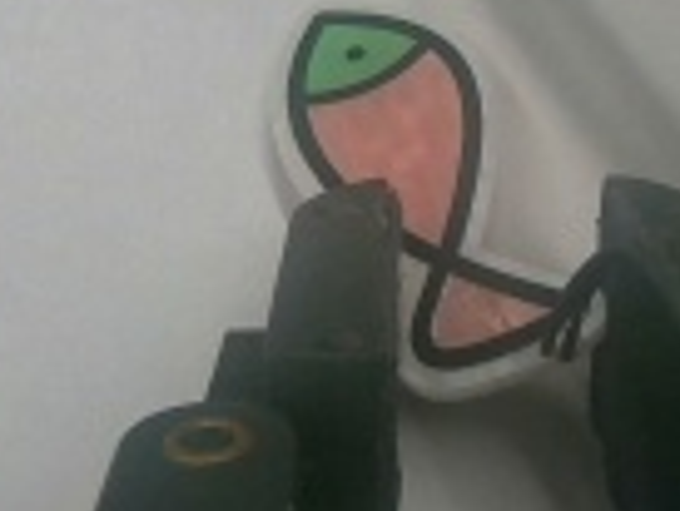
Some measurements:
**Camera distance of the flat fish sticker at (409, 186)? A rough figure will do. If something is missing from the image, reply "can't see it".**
around 107mm

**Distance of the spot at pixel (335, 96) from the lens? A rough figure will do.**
around 125mm

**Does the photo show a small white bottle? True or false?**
false

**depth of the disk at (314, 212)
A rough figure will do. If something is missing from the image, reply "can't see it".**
can't see it

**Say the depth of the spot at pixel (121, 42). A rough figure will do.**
around 136mm

